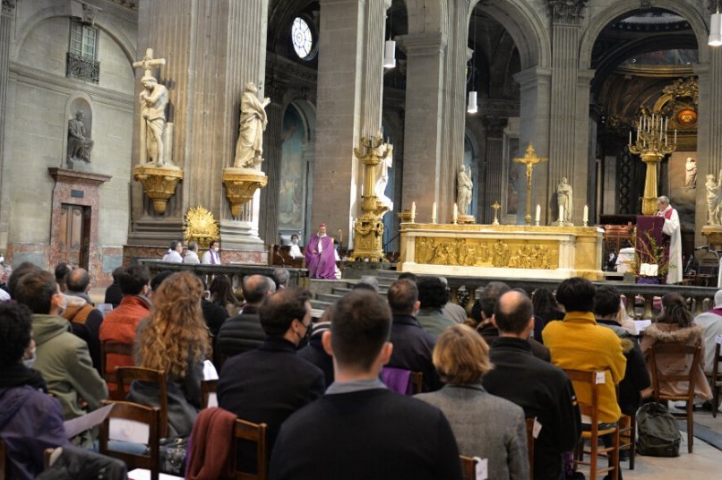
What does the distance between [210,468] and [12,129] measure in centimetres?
1918

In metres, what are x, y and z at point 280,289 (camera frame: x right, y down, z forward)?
(-0.37, 0.23, 3.98)

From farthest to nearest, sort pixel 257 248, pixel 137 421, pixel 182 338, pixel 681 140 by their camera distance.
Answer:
pixel 681 140 → pixel 257 248 → pixel 182 338 → pixel 137 421

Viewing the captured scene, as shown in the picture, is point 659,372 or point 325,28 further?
point 325,28

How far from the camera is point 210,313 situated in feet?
21.4

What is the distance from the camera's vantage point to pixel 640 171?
38.9 meters

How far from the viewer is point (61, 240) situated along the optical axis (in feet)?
72.1

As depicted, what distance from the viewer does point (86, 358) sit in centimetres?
437

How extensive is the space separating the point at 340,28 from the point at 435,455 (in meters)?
18.8

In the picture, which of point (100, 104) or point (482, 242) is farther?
point (100, 104)

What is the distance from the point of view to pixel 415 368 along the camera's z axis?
195 inches

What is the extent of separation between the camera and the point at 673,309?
7.42 meters

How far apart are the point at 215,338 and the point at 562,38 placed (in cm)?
2604

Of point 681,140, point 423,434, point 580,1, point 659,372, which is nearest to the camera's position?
point 423,434

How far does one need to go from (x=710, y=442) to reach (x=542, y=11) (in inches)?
950

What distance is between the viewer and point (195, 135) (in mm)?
14952

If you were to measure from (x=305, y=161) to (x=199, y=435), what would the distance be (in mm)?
29341

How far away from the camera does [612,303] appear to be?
6.39 meters

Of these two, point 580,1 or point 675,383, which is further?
point 580,1

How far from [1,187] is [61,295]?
1562cm

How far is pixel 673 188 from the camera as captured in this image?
37.8 m

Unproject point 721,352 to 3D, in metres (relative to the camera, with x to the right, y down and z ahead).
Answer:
(3.64, 1.14, 8.94)

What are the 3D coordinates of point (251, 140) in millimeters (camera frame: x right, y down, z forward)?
(-1973, -1794, 15263)
